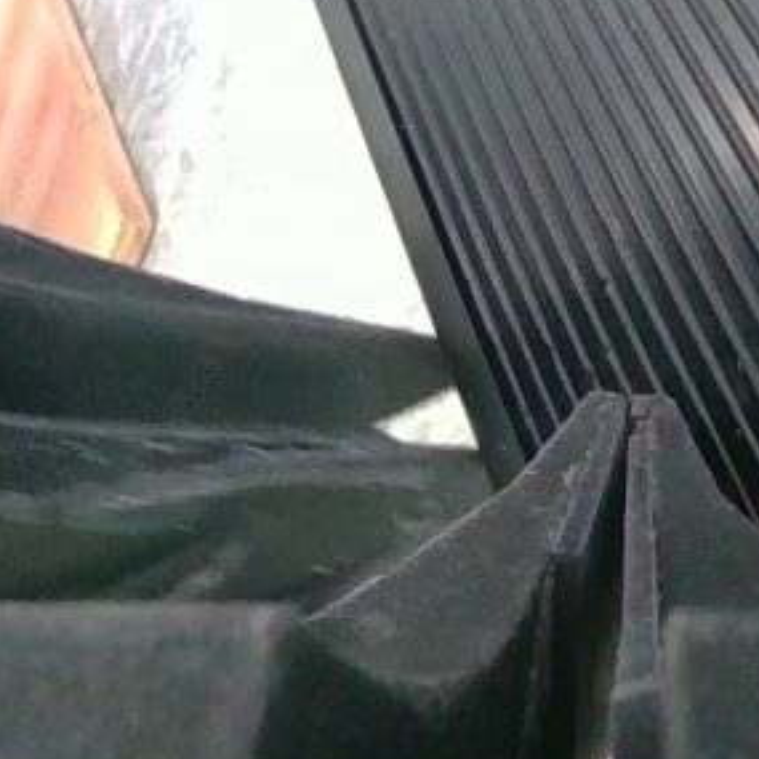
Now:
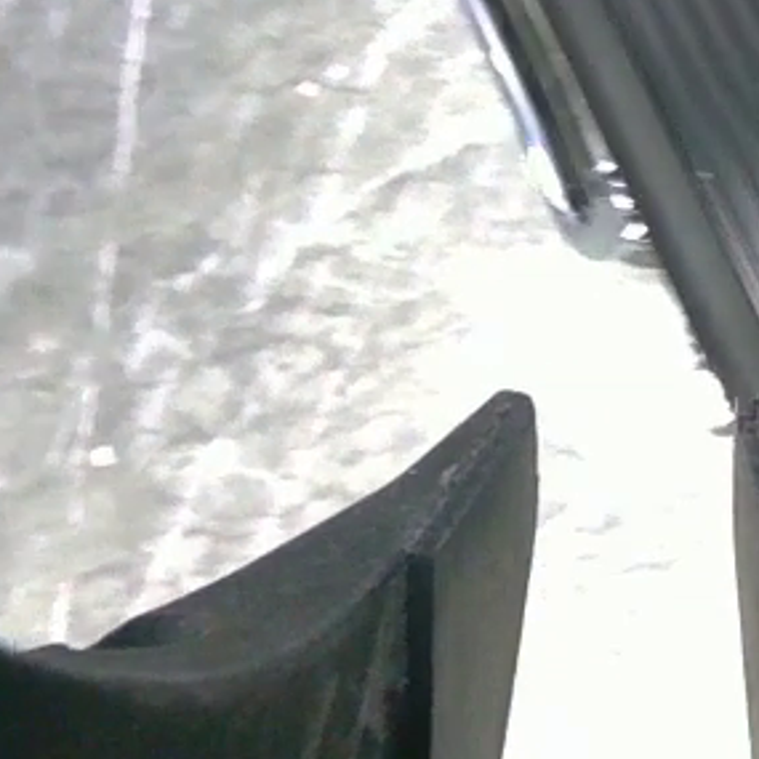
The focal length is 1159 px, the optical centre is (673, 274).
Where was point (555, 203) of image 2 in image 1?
hidden
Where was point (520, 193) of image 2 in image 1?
hidden
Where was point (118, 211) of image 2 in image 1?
hidden
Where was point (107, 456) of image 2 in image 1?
hidden
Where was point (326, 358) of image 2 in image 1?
hidden
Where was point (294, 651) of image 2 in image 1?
on the gripper
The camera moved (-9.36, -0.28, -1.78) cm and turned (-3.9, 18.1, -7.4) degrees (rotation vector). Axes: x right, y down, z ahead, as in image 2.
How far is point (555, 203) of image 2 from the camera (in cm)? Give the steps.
In image 1: hidden, so can't triangulate
Estimated depth ≈ 26.2 cm
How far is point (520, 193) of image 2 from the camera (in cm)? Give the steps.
In image 1: hidden, so can't triangulate
Estimated depth ≈ 27.6 cm
